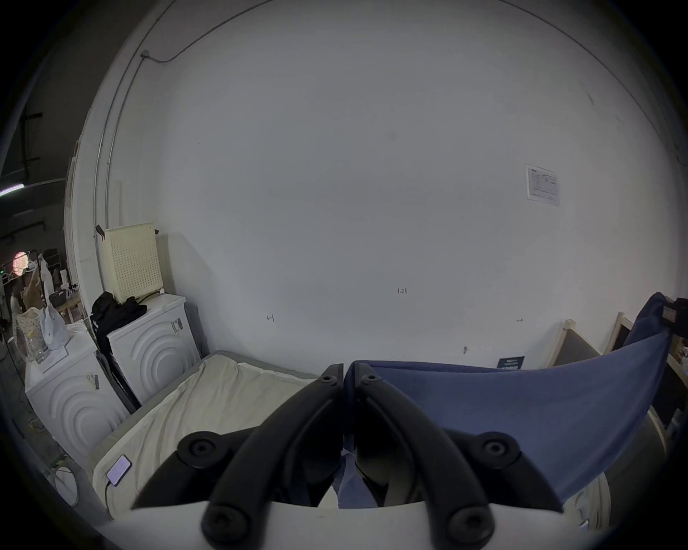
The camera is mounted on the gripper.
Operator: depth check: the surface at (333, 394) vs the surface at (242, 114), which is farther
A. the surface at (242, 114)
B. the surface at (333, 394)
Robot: A
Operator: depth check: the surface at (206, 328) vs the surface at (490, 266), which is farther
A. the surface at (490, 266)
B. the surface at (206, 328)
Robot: B
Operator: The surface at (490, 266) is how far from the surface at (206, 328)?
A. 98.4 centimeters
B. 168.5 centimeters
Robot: B
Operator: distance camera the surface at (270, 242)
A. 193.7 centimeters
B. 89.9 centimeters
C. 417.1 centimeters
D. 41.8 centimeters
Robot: B
